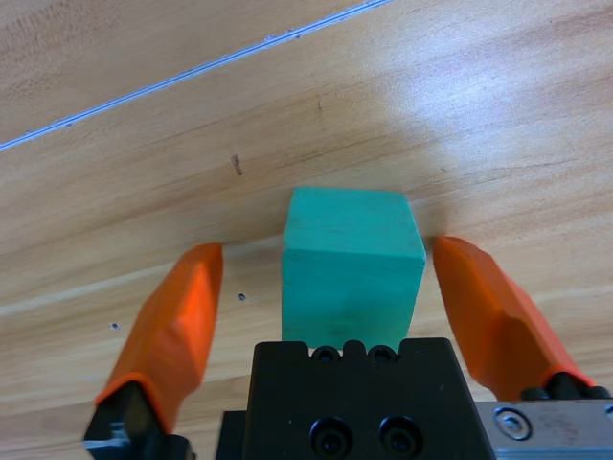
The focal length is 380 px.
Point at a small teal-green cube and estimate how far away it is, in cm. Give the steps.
Location: (354, 253)
Opposite edges: (283, 266), (423, 272)
Span in the image = √((423 - 283)² + (272 - 266)²) = 140 px
Physical span ≈ 3.9 cm
Distance = focal length × physical span / span in the image = 380 × 3.9 / 140 = 10.6 cm
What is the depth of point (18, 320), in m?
0.19
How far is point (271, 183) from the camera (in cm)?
13.9
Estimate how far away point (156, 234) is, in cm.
15.5
